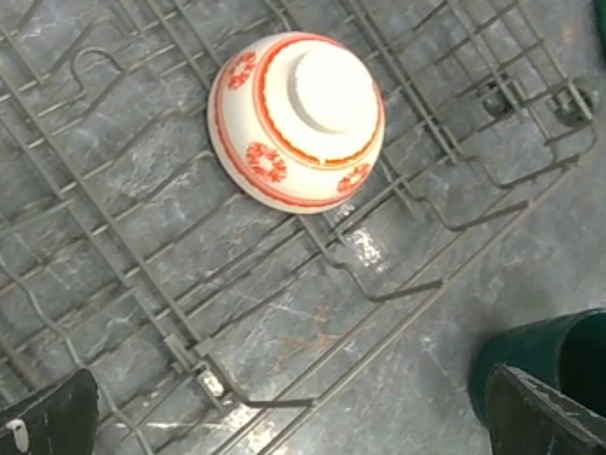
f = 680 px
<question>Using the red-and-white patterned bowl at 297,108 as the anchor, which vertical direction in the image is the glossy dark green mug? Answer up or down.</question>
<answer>down</answer>
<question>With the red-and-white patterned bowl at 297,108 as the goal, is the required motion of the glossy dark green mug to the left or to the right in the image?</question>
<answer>left</answer>
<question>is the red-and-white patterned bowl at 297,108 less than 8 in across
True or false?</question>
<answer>true</answer>
